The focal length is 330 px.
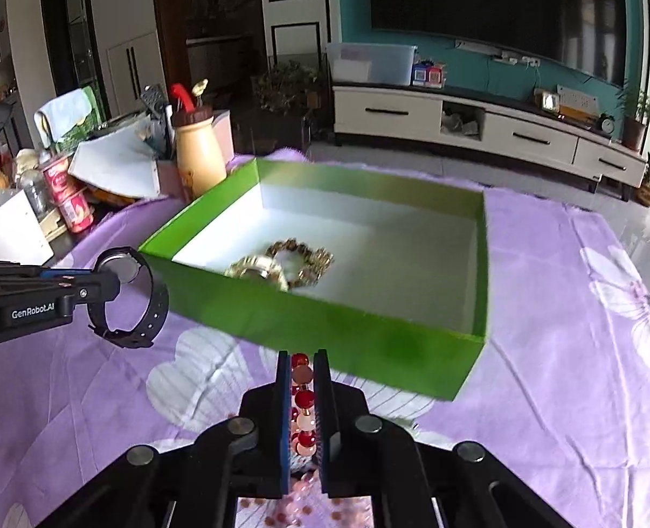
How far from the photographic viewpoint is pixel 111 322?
278mm

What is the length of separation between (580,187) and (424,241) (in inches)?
75.86

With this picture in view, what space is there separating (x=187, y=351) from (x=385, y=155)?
67.39 inches

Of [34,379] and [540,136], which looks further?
[540,136]

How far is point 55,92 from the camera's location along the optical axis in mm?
2316

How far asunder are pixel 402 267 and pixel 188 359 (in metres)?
0.223

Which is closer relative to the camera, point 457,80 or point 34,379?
point 34,379

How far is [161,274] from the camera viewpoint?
25.4 cm

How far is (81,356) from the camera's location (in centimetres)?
24.3

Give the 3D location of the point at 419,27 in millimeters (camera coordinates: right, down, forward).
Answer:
(562, -1354, 1493)

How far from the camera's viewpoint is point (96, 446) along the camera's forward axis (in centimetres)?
17.8

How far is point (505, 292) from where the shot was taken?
0.991 feet

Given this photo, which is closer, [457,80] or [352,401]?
[352,401]

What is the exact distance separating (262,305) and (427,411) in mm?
140

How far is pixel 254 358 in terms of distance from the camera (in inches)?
9.95

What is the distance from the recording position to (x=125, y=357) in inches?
9.72

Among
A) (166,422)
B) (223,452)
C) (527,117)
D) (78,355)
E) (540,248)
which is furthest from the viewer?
(527,117)

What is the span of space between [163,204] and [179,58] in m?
2.488

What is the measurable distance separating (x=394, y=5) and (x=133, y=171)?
1.816m

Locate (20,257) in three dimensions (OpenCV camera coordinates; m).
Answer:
(-0.439, -0.015, 0.329)

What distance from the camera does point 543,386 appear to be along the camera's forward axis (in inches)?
8.48

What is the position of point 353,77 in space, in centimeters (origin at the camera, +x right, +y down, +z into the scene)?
(16.7, -102.2, 160.9)

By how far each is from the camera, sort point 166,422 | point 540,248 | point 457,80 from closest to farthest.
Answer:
point 166,422 → point 540,248 → point 457,80
